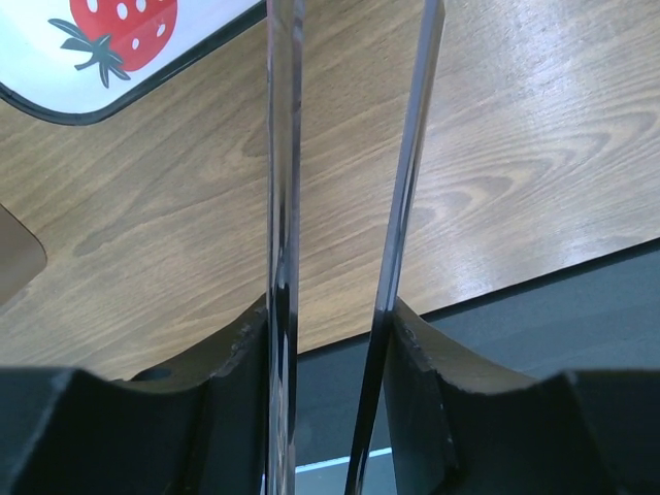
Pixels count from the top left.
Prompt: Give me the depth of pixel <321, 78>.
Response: 18.4 centimeters

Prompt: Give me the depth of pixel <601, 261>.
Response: 22.8 centimeters

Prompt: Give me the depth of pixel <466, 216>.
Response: 21.8 centimeters

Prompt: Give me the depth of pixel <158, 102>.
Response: 19.5 centimeters

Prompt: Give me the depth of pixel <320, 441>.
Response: 33.7 centimeters

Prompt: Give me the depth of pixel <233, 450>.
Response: 7.8 centimeters

